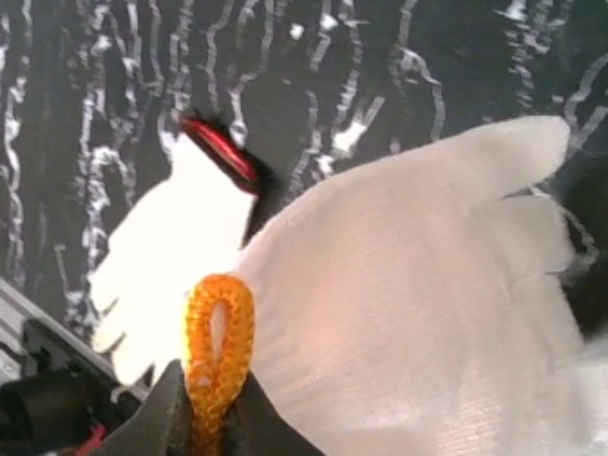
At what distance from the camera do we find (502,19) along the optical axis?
309 mm

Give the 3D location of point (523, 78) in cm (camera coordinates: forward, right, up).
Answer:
(30.4, 8.8, 6.0)

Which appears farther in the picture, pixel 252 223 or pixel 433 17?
pixel 252 223

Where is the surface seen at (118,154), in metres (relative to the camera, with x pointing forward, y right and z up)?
(0.497, -0.132, 0.052)

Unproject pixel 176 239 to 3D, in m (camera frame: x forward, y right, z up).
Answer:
(0.447, -0.081, -0.008)

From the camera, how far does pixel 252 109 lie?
1.335 feet

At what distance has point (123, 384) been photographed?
516 millimetres

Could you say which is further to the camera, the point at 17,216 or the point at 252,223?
the point at 17,216

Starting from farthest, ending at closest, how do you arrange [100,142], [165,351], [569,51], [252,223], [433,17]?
[100,142] > [165,351] > [252,223] > [433,17] > [569,51]

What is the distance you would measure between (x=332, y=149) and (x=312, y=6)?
0.240 ft

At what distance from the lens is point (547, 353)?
0.266 m

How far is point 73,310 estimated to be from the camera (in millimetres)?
559

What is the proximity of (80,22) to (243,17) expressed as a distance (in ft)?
0.560

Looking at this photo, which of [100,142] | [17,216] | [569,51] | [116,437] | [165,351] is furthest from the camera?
[17,216]

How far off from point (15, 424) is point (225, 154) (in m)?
0.247

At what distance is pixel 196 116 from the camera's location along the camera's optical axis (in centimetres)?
43.3

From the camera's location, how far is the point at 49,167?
563 millimetres

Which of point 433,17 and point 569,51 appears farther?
point 433,17

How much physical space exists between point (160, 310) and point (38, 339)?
0.179 metres

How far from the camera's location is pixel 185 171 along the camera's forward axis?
0.436 m

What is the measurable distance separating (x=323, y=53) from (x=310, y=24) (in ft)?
0.057

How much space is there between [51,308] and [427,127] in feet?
1.266

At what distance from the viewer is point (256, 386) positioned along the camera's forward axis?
0.121 m
